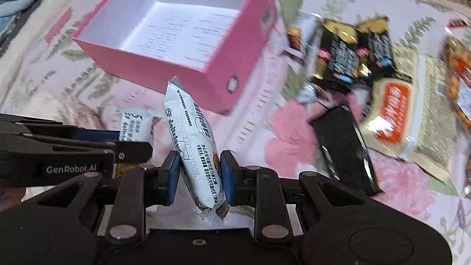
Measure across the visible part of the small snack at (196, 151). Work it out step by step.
Physical span ≈ 2.1 cm
Opposite edges: (181, 156), (216, 146)
Apparent span = sqrt((216 - 181)^2 + (156 - 146)^2) = 36 px
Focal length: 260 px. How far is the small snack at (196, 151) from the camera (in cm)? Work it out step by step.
Depth = focal length * physical span / apparent span = 260 * 2.1 / 36 = 15.2 cm
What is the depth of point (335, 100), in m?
0.31
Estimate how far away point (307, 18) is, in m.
0.36
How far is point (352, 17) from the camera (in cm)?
36.1
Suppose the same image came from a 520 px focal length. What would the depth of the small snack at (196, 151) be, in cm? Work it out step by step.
Depth = focal length * physical span / apparent span = 520 * 2.1 / 36 = 30.3 cm
